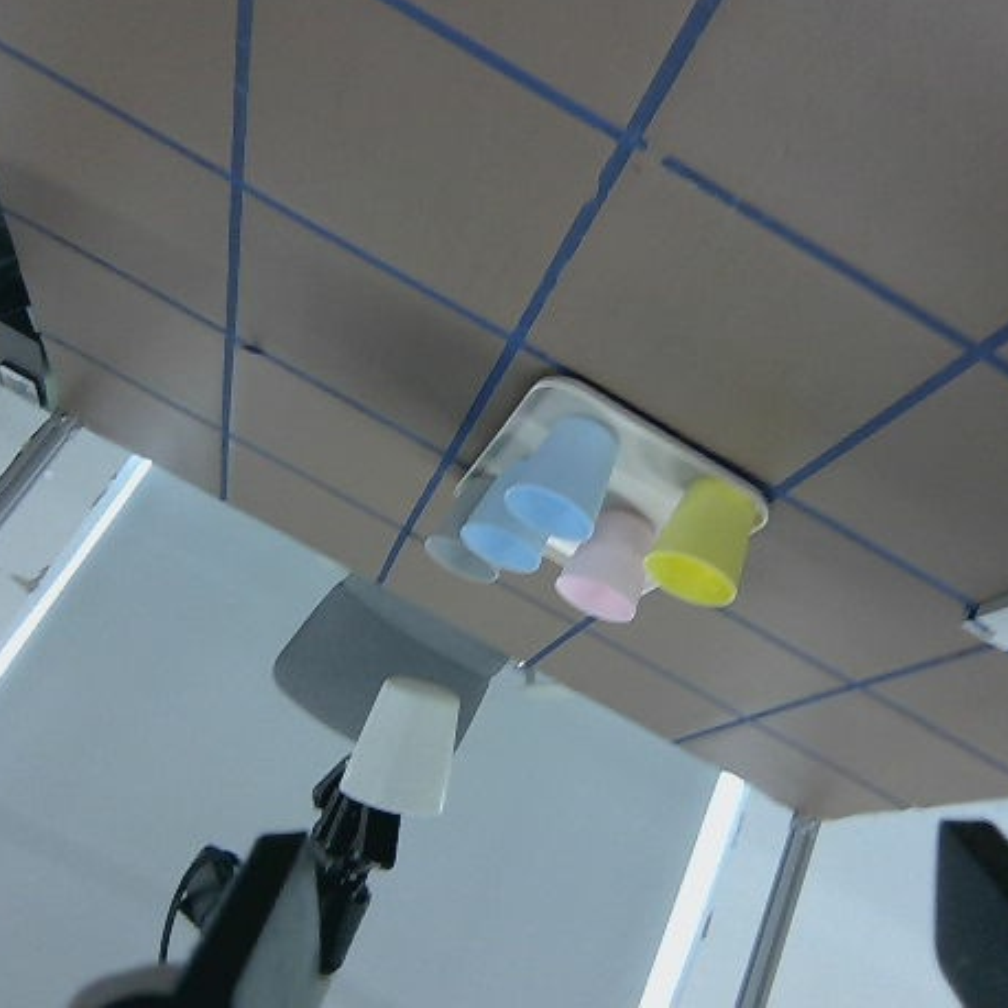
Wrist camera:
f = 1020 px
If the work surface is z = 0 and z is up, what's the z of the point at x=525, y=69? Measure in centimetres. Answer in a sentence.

Measured up from the work surface, the point at x=525, y=69 is at 0.0 cm.

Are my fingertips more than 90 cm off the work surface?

no

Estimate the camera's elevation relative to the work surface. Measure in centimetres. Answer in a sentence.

The camera is 43.4 cm above the work surface.

